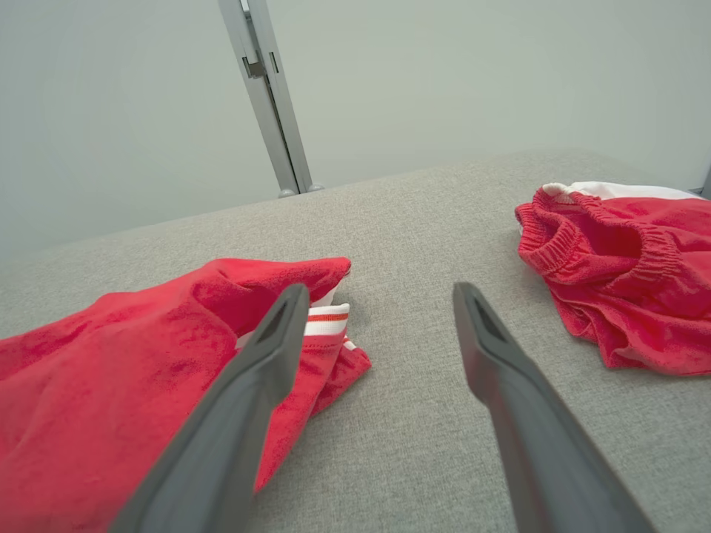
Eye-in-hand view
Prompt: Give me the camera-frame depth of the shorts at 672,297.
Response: Estimated at 19.0 centimeters.

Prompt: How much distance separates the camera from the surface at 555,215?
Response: Around 23.1 centimeters.

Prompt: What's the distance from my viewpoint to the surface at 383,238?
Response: Looks like 33.2 centimeters.

